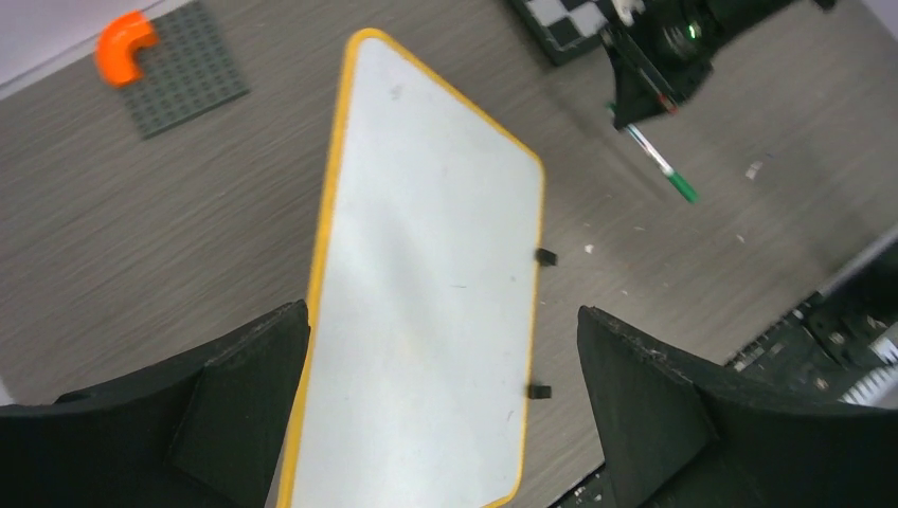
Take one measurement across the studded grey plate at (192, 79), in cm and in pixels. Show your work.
Actual span: about 12.3 cm
Edges: (123, 94), (224, 44)
Apparent span = sqrt((224 - 123)^2 + (94 - 44)^2) = 113 px
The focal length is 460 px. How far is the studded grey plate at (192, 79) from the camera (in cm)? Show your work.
Distance from the camera = focal length * actual span / apparent span = 460 * 12.3 / 113 = 50.1 cm
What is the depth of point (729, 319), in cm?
51.8
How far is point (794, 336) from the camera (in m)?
0.52
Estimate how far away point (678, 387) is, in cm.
8.4
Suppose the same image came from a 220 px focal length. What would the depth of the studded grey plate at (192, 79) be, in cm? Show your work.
Distance from the camera = focal length * actual span / apparent span = 220 * 12.3 / 113 = 23.9 cm
